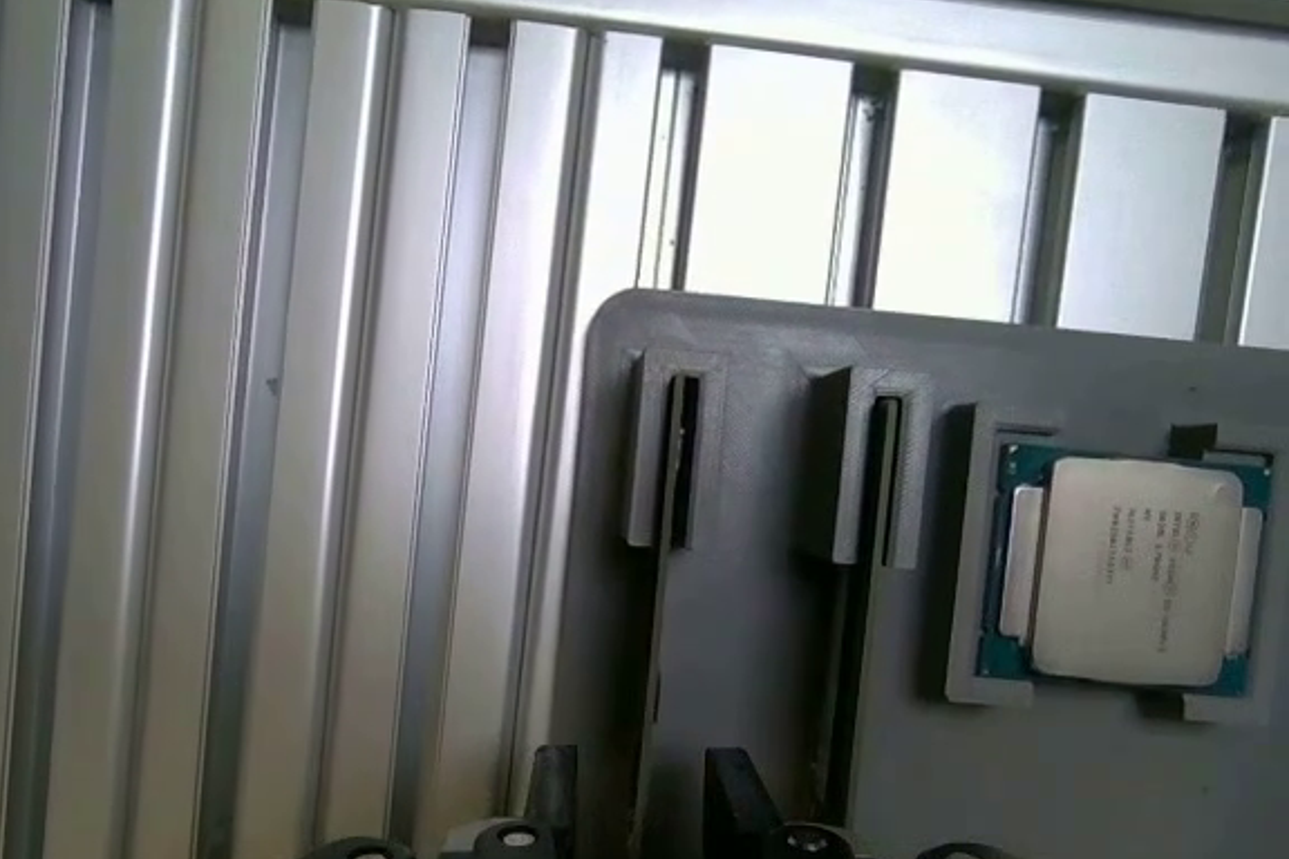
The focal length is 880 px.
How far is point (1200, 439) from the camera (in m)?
0.171
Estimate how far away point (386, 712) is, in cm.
18.5
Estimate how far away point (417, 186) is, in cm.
18.1
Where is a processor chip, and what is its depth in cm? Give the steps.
Pixel: (1126, 558)
Endpoints: (995, 559), (1251, 582)
Apparent size = √((1251 − 995)² + (582 − 559)²) = 257 px
Real size ≈ 5.0 cm
Depth = focal length × real size ÷ apparent size = 880 × 5.0 ÷ 257 = 17.1 cm
